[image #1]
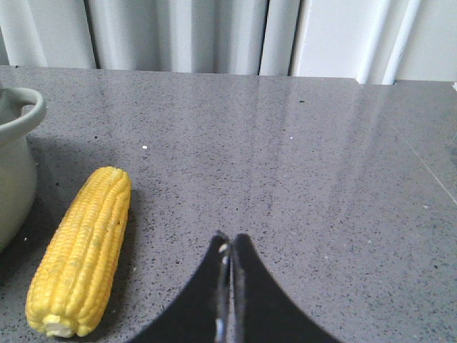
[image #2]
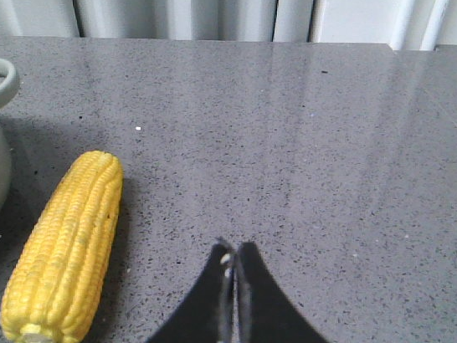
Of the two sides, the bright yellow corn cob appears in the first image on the left.
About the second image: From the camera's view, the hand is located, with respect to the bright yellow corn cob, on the right.
